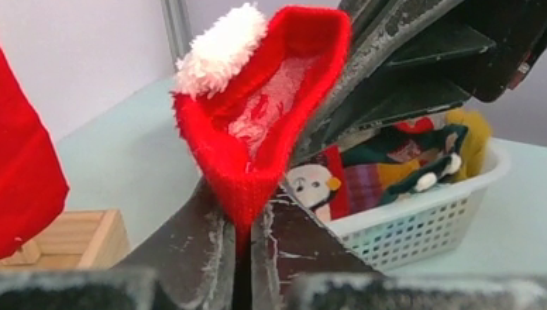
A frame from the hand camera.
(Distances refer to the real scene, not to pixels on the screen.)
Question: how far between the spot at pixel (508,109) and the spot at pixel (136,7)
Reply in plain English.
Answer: Somewhere around 58.1 cm.

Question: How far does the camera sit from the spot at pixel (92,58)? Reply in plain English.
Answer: Somewhere near 90.8 cm.

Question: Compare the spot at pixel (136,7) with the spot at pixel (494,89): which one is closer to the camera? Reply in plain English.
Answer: The spot at pixel (494,89) is closer to the camera.

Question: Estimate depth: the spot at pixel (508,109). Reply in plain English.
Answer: 80.6 cm.

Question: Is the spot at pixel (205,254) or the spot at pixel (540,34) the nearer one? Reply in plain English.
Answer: The spot at pixel (205,254) is nearer.

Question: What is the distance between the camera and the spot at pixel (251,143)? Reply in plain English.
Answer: Depth: 12.9 cm.

